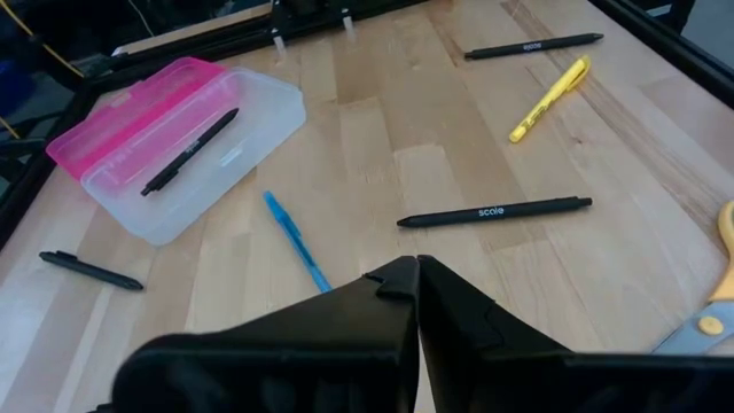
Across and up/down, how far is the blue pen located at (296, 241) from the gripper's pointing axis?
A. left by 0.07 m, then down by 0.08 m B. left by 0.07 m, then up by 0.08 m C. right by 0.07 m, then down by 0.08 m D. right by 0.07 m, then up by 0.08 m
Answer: A.
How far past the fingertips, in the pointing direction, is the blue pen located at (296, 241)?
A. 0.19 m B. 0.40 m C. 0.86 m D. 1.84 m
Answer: A.
